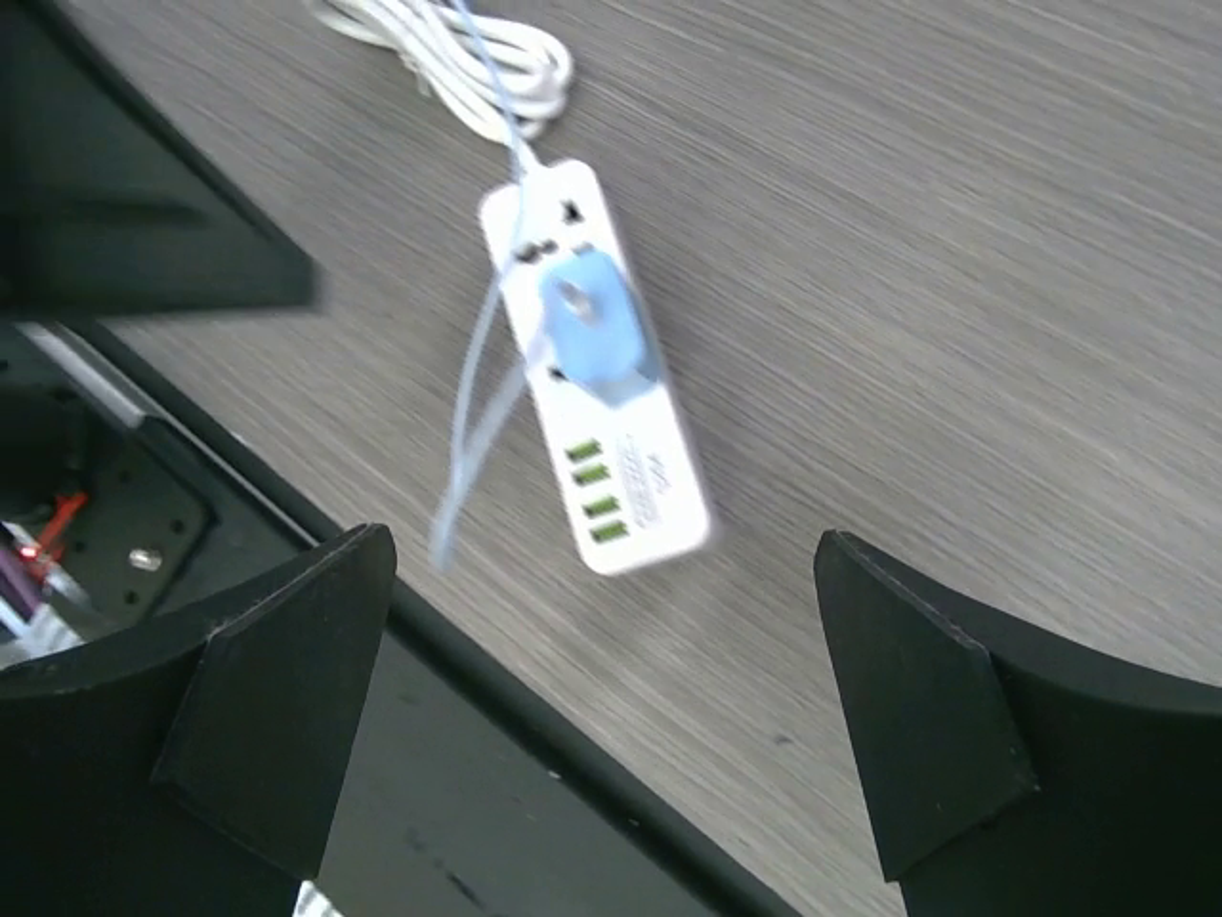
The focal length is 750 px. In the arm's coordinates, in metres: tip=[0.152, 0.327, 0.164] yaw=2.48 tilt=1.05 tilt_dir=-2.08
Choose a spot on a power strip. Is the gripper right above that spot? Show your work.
Power strip: at (625, 463)
Where the gripper would land: (707, 561)
Gap right in the picture ≈ -0.025 m
Gap up in the picture ≈ 0.035 m
Picture right, in the arm's axes = (cos(yaw), sin(yaw)) = (cos(2.48), sin(2.48)) = (-0.789, 0.614)
Picture up, in the arm's axes = (-sin(yaw), cos(yaw)) = (-0.614, -0.789)
Move = gap right * picture right + gap up * picture up = -0.025 * (-0.789, 0.614) + 0.035 * (-0.614, -0.789) = (-0.002, -0.043) m
Goal = tip + move = (0.152, 0.327) + (-0.002, -0.043) = (0.150, 0.284) m
Distance to move = sqrt((-0.002)^2 + (-0.043)^2) = 0.043 m
Lined up (within 0.02 m)? 0.043 >= 0.02, so no
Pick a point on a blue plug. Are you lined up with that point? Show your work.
Blue plug: at (592, 314)
Where the gripper would land: (707, 561)
Gap right in the picture ≈ -0.023 m
Gap up in the picture ≈ 0.076 m
Picture right, in the arm's axes = (cos(yaw), sin(yaw)) = (cos(2.48), sin(2.48)) = (-0.789, 0.614)
Picture up, in the arm's axes = (-sin(yaw), cos(yaw)) = (-0.614, -0.789)
Move = gap right * picture right + gap up * picture up = -0.023 * (-0.789, 0.614) + 0.076 * (-0.614, -0.789) = (-0.029, -0.074) m
Goal = tip + move = (0.152, 0.327) + (-0.029, -0.074) = (0.123, 0.253) m
Distance to move = sqrt((-0.029)^2 + (-0.074)^2) = 0.079 m
Lined up (within 0.02 m)? 0.079 >= 0.02, so no
